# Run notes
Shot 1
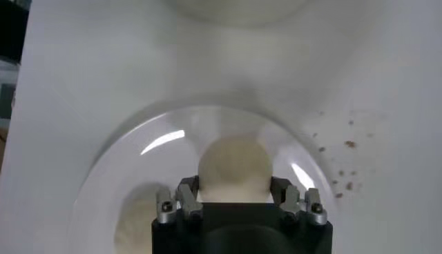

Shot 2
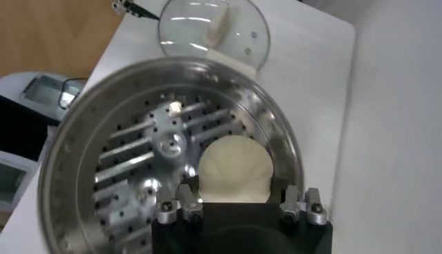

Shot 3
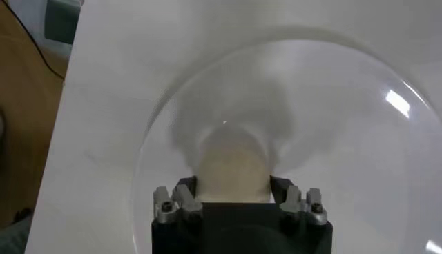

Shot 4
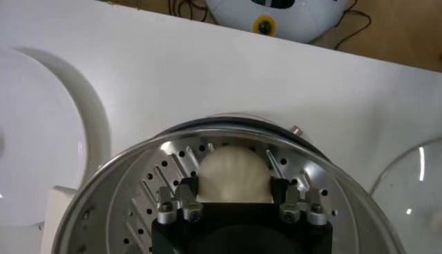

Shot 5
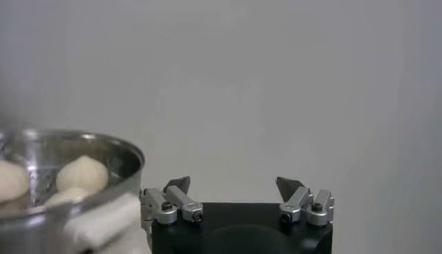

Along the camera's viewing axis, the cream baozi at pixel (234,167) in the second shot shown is 0.22 metres out.
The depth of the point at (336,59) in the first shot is 0.32 metres.
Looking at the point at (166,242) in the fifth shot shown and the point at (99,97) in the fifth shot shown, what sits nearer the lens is the point at (166,242) in the fifth shot shown.
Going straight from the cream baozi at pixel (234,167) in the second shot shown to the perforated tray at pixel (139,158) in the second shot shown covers 0.17 metres.
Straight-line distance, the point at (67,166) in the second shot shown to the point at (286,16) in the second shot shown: 0.62 metres.
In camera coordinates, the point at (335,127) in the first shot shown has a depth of 0.31 metres.
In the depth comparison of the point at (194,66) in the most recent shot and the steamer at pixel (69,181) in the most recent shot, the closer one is the steamer at pixel (69,181) in the most recent shot.
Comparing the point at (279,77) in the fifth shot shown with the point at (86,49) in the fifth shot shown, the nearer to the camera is the point at (279,77) in the fifth shot shown.
